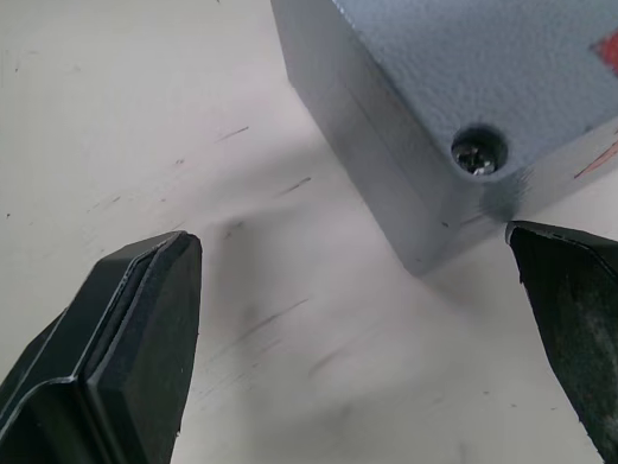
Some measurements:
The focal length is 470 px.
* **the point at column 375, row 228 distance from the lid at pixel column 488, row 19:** 6 cm
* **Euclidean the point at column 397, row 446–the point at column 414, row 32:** 9 cm
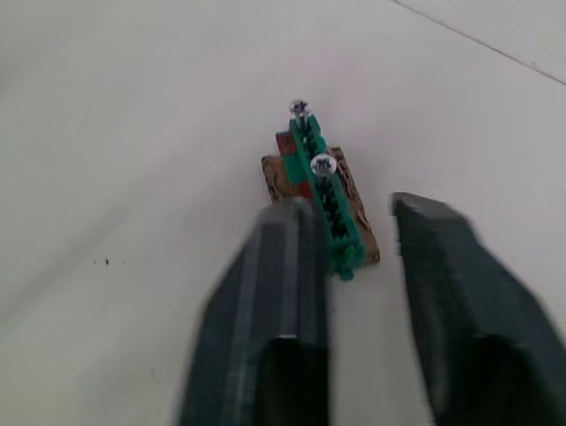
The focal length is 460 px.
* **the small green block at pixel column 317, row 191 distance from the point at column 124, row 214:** 6 cm
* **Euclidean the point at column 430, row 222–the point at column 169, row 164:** 9 cm
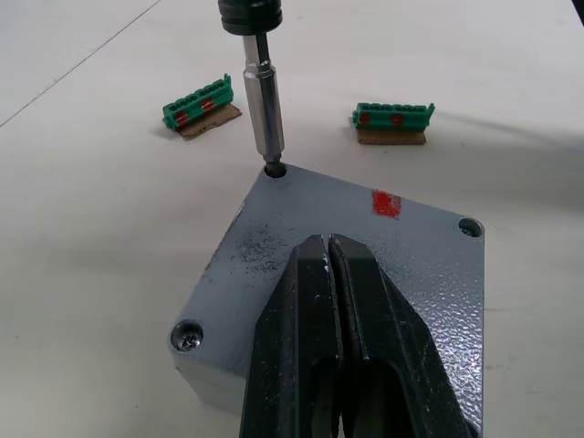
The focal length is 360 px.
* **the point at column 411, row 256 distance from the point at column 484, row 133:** 15 cm
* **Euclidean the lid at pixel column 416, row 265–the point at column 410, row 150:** 11 cm
